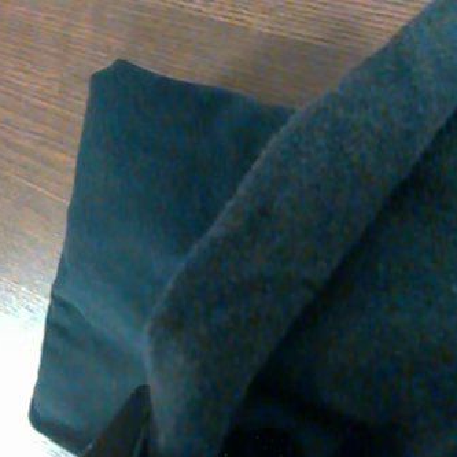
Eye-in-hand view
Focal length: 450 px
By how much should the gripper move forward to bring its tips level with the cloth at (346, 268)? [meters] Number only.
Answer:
0.054
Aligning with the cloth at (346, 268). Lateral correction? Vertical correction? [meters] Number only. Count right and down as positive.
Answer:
[0.049, -0.006]
